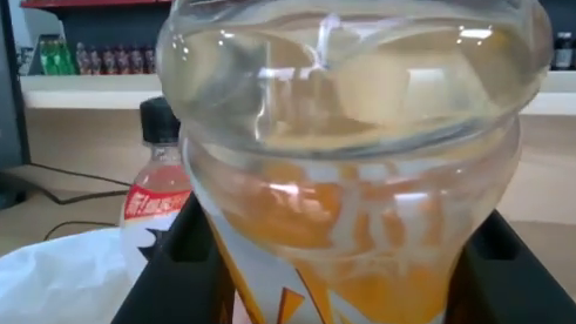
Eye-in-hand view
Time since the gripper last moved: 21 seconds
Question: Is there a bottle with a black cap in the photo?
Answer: Yes, there is a bottle with a black cap.

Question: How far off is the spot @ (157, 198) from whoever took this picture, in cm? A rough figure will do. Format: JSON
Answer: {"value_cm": 17}

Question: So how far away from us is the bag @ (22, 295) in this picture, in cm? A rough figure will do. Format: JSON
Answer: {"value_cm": 20}

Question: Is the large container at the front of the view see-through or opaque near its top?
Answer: See-through

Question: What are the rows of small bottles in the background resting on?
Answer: The rows of small bottles are on a white shelf.

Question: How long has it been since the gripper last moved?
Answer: 21 seconds

